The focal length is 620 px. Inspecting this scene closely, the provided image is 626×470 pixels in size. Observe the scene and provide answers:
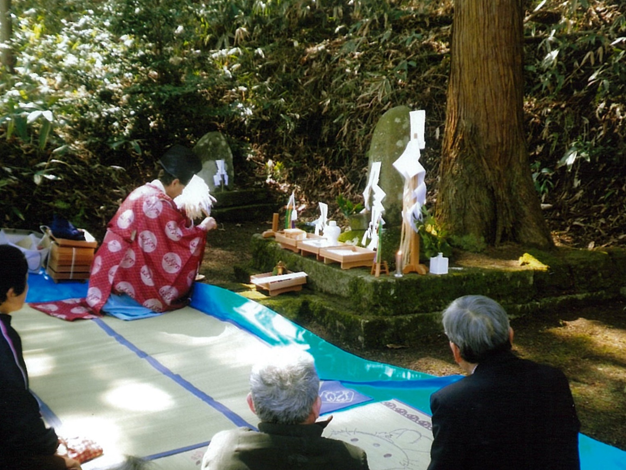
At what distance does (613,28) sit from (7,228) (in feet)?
24.0

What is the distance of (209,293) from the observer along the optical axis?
5136 mm

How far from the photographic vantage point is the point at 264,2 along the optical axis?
1014 centimetres

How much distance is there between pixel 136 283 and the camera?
514 centimetres

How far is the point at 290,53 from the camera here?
10314 millimetres

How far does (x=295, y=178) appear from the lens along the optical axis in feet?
33.2

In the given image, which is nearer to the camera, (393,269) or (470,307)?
(470,307)

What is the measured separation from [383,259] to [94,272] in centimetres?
238

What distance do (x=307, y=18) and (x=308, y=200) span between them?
9.90 ft

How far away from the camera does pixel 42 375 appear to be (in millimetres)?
3755

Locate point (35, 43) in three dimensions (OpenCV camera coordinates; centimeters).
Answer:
(-362, -250, 821)

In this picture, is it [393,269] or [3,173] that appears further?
[3,173]

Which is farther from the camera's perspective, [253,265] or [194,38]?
[194,38]

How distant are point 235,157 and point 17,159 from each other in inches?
137

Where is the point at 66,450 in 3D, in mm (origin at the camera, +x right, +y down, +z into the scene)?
(-1052, 916, 2668)

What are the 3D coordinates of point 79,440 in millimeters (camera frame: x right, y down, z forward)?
(-1051, 922, 2819)

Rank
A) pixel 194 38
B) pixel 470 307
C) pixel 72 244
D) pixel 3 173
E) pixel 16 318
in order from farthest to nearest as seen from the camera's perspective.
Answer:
1. pixel 194 38
2. pixel 3 173
3. pixel 72 244
4. pixel 16 318
5. pixel 470 307

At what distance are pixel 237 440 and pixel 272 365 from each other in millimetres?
224

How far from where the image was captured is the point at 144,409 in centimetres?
331

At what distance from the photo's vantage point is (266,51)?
34.0 ft

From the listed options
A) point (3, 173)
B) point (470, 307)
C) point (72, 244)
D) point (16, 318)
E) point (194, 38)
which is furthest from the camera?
point (194, 38)

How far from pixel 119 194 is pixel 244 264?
2762 mm

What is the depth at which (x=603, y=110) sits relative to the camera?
7.38 metres
